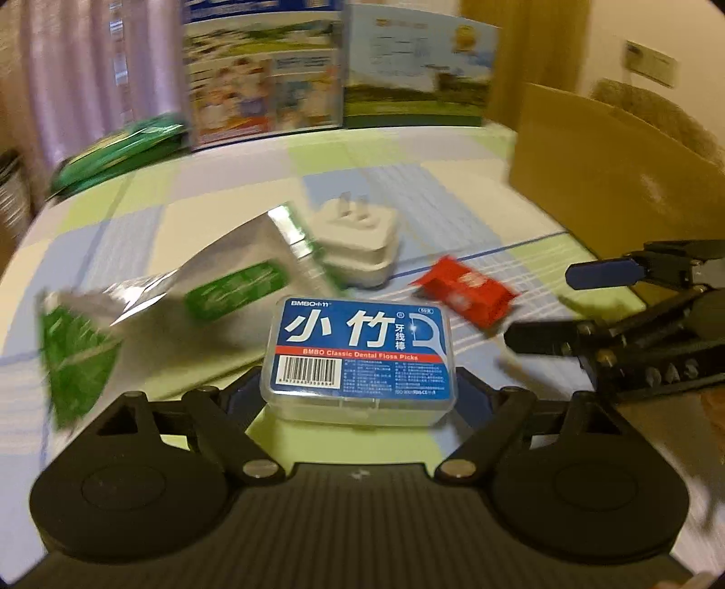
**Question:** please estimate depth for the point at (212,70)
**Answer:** The depth is 33.6 cm.

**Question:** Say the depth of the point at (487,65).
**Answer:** About 45.7 cm from the camera.

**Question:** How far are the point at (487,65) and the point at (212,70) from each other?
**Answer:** 43.9 cm

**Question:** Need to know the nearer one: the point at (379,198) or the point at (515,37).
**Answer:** The point at (379,198) is the nearer one.

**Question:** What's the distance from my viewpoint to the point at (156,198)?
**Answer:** Depth: 30.7 cm.

